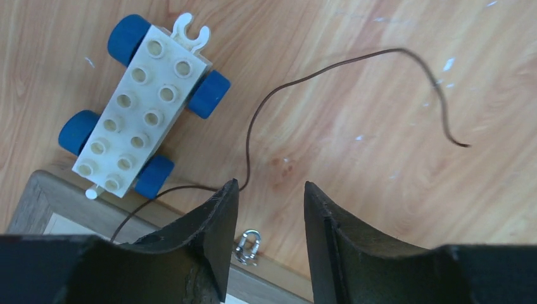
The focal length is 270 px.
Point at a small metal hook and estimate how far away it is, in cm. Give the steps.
Location: (247, 259)
Edges: (244, 264), (249, 230)
Apparent size = √((249 − 244)² + (264 − 230)²) = 34 px
True size ≈ 2.4 cm
Depth = focal length × true size / apparent size = 270 × 2.4 / 34 = 19.1 cm
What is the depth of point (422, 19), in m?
0.160
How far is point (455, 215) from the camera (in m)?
0.210
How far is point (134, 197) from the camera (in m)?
0.183
